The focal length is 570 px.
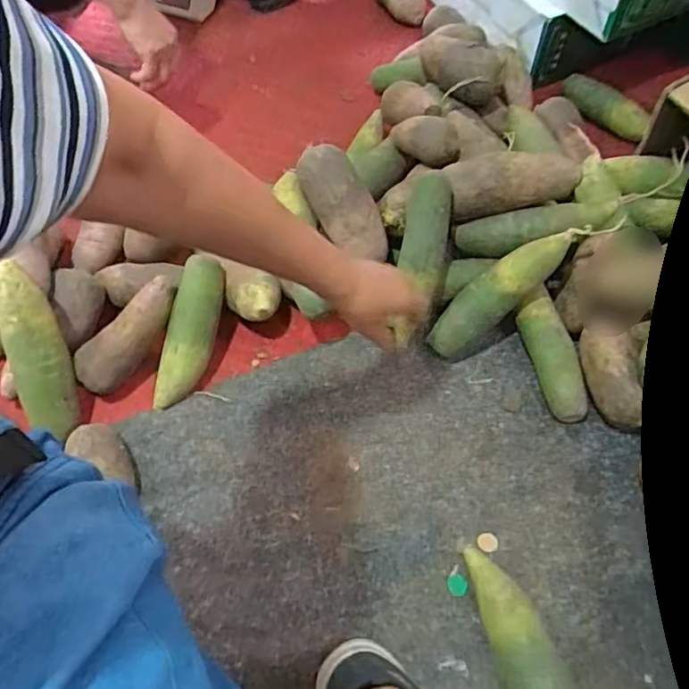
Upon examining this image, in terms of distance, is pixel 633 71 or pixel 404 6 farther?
pixel 404 6

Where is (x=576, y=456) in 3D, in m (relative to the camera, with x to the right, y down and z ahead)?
(0.259, 0.125, 0.635)

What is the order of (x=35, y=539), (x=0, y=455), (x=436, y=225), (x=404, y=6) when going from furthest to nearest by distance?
(x=404, y=6), (x=436, y=225), (x=0, y=455), (x=35, y=539)

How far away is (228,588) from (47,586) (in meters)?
0.366

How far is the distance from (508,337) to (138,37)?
62.9 cm

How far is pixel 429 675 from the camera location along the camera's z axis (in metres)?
0.534

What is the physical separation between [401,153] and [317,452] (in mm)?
418

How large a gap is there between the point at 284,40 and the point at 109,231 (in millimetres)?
539

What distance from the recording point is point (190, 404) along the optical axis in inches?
26.98

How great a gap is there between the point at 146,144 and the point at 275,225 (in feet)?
0.318

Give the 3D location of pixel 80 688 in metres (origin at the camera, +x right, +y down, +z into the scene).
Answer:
(-0.102, 0.133, 0.219)

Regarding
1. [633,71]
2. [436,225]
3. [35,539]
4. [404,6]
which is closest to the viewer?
[35,539]

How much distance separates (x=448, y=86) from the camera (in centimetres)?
88.8

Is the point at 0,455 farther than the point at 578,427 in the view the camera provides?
No

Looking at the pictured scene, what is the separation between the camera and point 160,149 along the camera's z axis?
0.316 m

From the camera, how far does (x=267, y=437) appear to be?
66.8 cm

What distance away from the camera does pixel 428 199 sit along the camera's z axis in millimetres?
664

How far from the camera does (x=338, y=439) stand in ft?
2.191

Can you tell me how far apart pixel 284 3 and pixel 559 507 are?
1.062m

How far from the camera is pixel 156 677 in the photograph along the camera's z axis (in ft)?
0.771

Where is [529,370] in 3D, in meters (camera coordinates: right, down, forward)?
(0.228, 0.032, 0.697)

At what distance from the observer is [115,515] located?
30.3 cm

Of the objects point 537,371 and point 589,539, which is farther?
point 537,371
